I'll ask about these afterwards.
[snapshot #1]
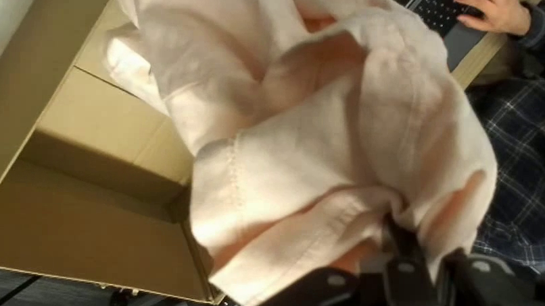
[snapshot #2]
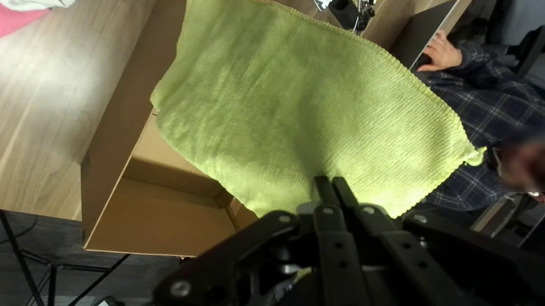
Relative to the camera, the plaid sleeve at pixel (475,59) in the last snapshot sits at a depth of one hundred two centimetres.
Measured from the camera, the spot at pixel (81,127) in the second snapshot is sixty-four centimetres away.
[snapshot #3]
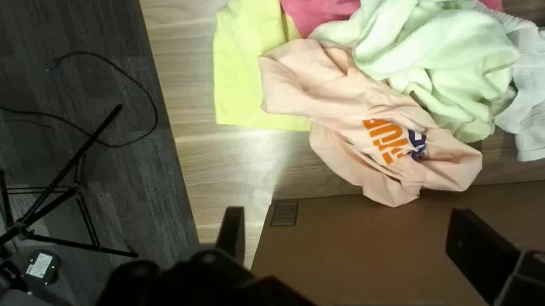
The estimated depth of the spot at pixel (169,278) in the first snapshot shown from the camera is seventy-four centimetres.
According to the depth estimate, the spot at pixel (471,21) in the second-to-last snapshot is one hundred ninety-three centimetres from the camera.
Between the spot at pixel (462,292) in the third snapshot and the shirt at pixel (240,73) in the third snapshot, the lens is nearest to the spot at pixel (462,292) in the third snapshot.
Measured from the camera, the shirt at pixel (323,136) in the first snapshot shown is seventeen centimetres away.
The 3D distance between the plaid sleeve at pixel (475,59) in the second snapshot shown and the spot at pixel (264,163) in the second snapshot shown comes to one hundred eleven centimetres.
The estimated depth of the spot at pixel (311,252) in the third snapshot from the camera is forty-eight centimetres.
